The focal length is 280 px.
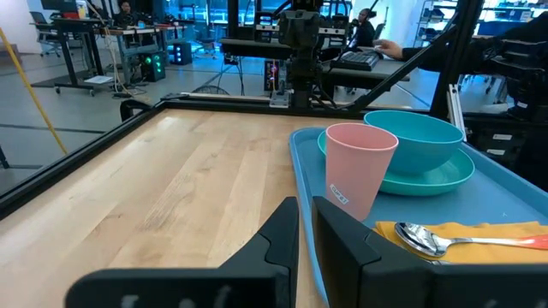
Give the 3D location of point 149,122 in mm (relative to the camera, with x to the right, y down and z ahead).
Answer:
(-292, -79, 636)

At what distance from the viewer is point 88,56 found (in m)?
4.244

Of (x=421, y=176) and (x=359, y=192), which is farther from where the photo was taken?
(x=421, y=176)

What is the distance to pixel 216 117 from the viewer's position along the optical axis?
687 mm

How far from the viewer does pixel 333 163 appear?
31.2 centimetres

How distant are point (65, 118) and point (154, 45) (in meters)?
2.182

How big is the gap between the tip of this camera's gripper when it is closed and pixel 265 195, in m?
0.289

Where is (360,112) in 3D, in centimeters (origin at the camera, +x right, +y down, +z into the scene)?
(21.9, -11.7, 72.4)

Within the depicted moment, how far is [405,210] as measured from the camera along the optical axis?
0.371 meters

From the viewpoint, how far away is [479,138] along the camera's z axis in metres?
0.744

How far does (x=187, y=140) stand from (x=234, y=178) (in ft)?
0.588

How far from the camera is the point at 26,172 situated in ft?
6.595

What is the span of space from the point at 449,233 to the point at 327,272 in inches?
11.75

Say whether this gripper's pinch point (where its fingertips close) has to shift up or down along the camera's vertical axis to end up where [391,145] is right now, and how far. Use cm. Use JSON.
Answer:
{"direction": "up", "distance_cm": 3.2}

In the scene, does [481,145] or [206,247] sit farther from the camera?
[481,145]

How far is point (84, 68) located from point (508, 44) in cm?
550.0

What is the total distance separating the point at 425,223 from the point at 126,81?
4.820 meters

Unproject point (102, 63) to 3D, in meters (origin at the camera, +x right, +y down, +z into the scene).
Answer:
(-2.847, -1.531, 4.499)

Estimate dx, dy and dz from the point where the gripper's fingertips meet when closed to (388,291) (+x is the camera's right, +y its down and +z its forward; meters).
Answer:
(0.009, 0.004, -0.062)

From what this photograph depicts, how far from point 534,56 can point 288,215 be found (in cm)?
90.7

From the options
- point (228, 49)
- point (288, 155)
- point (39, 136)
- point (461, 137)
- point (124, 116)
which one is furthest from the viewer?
point (39, 136)

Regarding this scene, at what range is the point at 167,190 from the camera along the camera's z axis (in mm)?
397

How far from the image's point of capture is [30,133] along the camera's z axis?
103.45 inches

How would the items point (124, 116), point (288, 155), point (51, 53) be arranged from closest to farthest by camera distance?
point (288, 155) → point (124, 116) → point (51, 53)

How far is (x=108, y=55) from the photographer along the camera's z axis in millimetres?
4464

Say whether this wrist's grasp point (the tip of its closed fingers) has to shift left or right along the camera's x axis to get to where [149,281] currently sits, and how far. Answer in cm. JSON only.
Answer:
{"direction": "left", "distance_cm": 2.6}

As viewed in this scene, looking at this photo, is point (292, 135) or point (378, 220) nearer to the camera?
point (378, 220)
